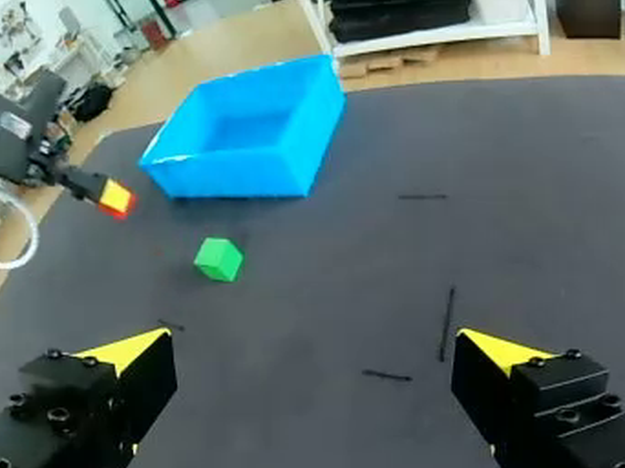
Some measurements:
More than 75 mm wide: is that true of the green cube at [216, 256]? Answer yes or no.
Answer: No.
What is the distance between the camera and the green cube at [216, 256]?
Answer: Close to 0.356 m.
